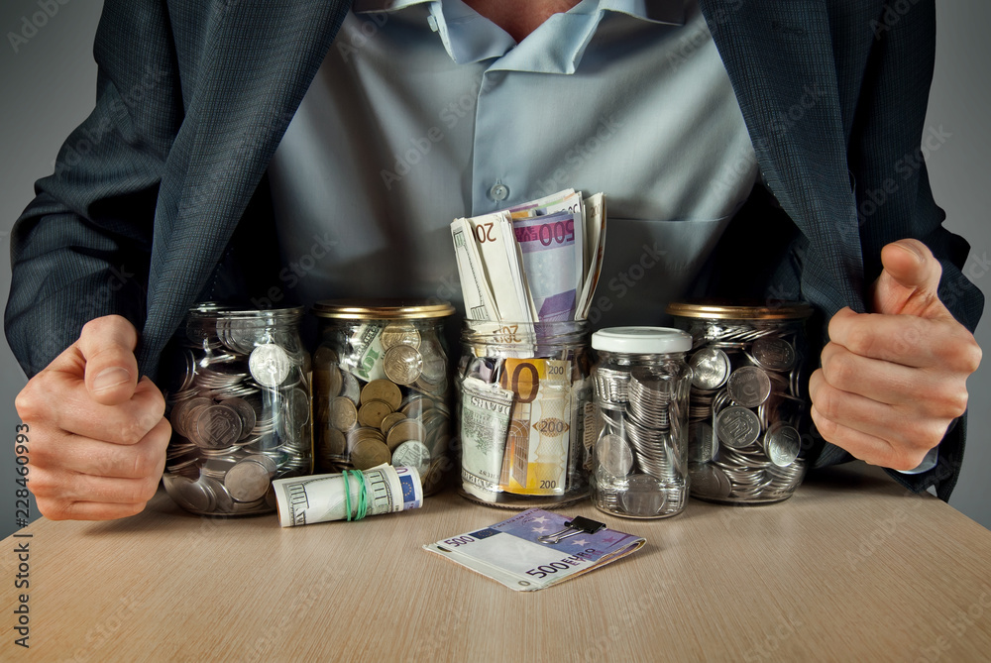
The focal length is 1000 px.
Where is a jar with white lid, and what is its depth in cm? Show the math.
Pixel: (641, 420)
Edge pixels: (639, 517), (643, 327)
Apparent size = √((643 − 639)² + (517 − 327)²) = 190 px
Actual size ≈ 10.7 cm
Depth = focal length × actual size / apparent size = 1000 × 10.7 / 190 = 56.3 cm
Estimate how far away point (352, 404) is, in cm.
58.3
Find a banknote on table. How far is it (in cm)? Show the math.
Pixel: (532, 554)
Edge pixels: (425, 548), (645, 542)
Apparent size = √((645 − 425)² + (548 − 542)²) = 220 px
Actual size ≈ 11.3 cm
Depth = focal length × actual size / apparent size = 1000 × 11.3 / 220 = 51.4 cm
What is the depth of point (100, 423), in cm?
51.4
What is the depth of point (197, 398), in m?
0.547
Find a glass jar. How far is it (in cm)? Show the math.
Pixel: (237, 409)
Edge pixels: (223, 512), (251, 310)
Apparent size = √((251 − 223)² + (512 − 310)²) = 204 px
Actual size ≈ 11.3 cm
Depth = focal length × actual size / apparent size = 1000 × 11.3 / 204 = 55.4 cm
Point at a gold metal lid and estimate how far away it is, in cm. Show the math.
Pixel: (739, 310)
Edge pixels: (668, 308), (813, 312)
Apparent size = √((813 − 668)² + (312 − 308)²) = 145 px
Actual size ≈ 8.4 cm
Depth = focal length × actual size / apparent size = 1000 × 8.4 / 145 = 57.9 cm
